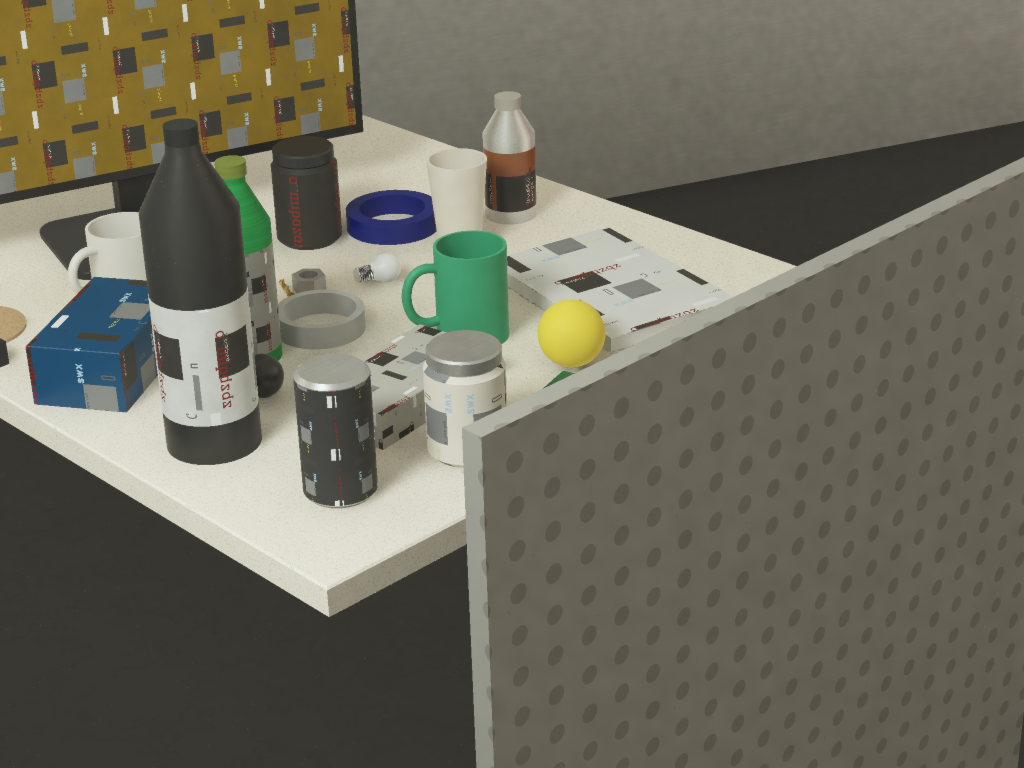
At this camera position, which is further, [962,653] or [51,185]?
[51,185]

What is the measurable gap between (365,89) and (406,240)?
2272 millimetres

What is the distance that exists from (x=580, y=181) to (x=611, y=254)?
2.630m

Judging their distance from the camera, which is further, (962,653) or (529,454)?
(962,653)

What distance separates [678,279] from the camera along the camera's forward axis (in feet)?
6.948

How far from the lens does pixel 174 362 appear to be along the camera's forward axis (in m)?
1.785

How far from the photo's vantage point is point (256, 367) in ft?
6.289

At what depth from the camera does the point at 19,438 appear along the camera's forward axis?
12.606 ft

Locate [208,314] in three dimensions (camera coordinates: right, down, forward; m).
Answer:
(-0.266, -0.061, 1.761)

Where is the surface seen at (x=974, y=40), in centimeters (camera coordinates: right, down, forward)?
(116.3, -86.4, 506.0)

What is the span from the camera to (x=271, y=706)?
306.3cm

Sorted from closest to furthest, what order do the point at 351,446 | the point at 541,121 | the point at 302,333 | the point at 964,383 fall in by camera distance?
the point at 351,446, the point at 964,383, the point at 302,333, the point at 541,121

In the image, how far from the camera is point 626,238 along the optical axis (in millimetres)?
2218

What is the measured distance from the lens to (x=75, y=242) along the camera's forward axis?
89.31 inches

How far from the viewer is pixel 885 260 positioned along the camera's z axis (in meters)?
1.698

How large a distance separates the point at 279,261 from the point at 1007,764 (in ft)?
3.185

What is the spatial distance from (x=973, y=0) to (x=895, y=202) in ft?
2.054
